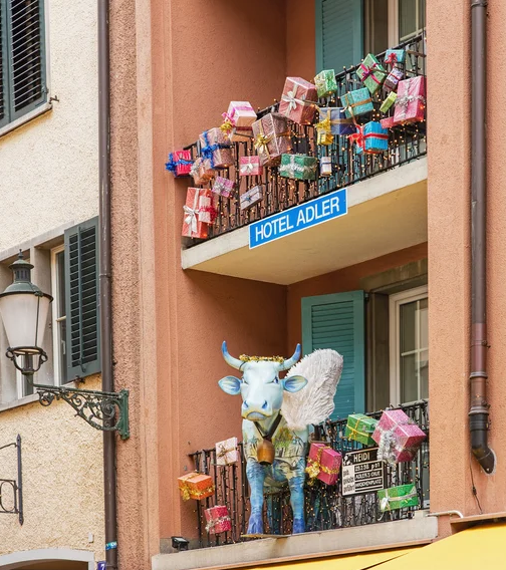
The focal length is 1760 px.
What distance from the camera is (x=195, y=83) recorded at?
1559 cm

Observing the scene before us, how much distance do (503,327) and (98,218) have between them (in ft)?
17.4

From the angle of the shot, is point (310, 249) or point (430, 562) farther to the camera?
point (310, 249)

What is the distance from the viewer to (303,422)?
1352 cm

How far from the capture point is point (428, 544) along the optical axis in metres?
11.9

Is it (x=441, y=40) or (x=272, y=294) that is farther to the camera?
(x=272, y=294)

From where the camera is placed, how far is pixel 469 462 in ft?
38.8

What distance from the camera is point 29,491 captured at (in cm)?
1648

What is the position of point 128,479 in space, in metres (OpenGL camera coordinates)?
(-1.08, -1.67, -15.12)

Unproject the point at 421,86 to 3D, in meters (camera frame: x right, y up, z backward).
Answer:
(1.22, 1.44, -12.79)

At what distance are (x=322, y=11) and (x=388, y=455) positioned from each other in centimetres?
498

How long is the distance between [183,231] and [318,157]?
163 centimetres

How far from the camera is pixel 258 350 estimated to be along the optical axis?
15.8 m

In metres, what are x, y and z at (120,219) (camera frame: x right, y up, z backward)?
(-1.18, 0.59, -15.66)

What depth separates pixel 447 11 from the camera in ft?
40.6

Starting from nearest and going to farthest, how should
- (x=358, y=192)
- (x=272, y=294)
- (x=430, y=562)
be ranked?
(x=430, y=562) < (x=358, y=192) < (x=272, y=294)

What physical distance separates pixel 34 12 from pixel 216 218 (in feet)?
13.0

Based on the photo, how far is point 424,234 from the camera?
1409 centimetres

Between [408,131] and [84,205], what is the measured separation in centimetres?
435

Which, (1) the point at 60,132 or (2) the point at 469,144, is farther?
(1) the point at 60,132

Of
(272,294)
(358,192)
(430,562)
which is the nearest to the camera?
(430,562)

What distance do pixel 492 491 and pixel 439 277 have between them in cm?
155

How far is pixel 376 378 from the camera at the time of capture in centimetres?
1495
